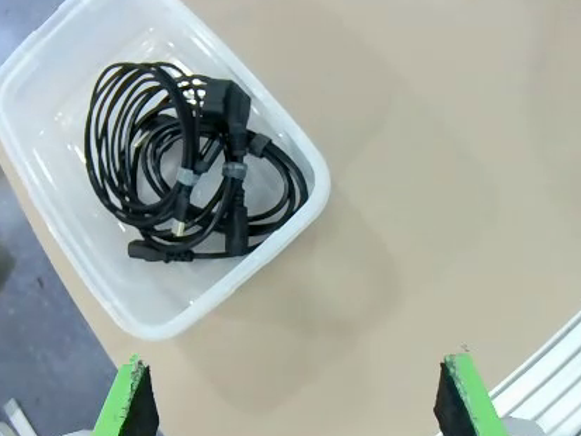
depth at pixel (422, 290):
462mm
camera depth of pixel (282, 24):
532mm
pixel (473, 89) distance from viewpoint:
486mm
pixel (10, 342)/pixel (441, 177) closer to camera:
pixel (441, 177)
